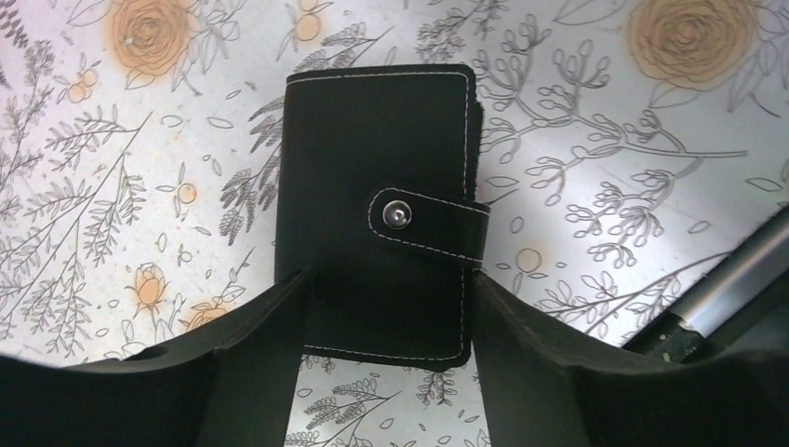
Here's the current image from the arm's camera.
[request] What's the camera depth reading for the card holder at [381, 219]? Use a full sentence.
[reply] The range from the camera to the card holder is 5.4 in.
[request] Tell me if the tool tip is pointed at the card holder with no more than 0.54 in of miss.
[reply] no
